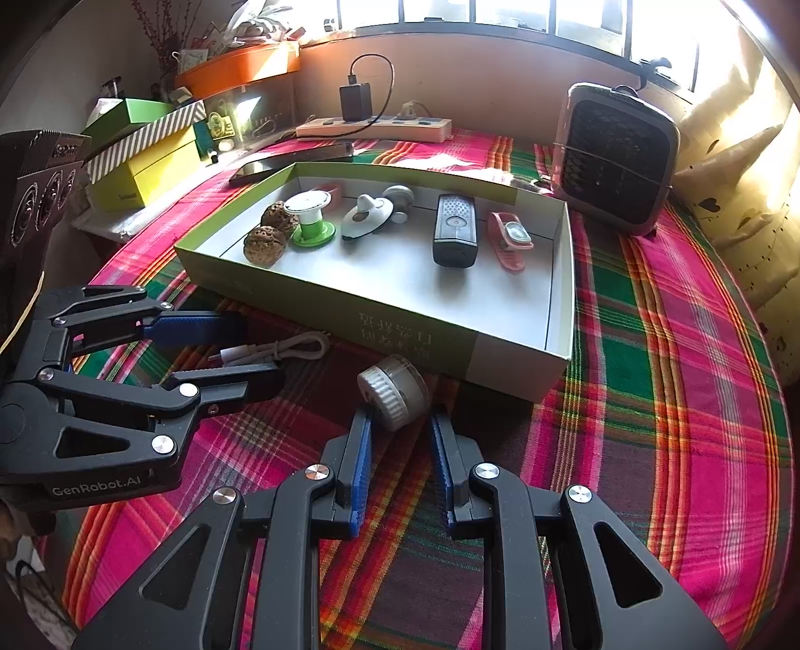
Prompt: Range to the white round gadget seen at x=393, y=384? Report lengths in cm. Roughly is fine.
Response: 11 cm

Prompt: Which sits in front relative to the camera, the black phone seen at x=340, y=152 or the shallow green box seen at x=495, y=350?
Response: the shallow green box

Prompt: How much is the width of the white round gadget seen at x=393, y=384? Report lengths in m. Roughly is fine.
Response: 0.02 m

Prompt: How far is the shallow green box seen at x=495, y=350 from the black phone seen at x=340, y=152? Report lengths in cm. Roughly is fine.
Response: 33 cm

